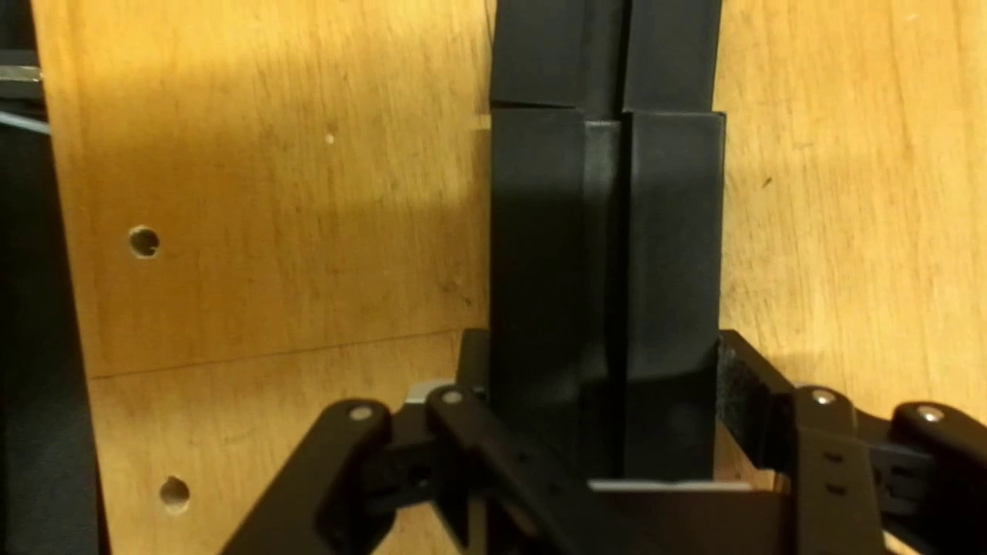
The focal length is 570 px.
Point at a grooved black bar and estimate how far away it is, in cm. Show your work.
Pixel: (673, 39)
Edge pixels: (627, 53), (716, 58)
Span in the image = √((716 - 627)² + (58 - 53)²) = 89 px
Actual span ≈ 2.5 cm
Distance = focal length × actual span / span in the image = 570 × 2.5 / 89 = 16.0 cm
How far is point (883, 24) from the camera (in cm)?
17.3
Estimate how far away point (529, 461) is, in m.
0.093
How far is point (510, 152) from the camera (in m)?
0.152
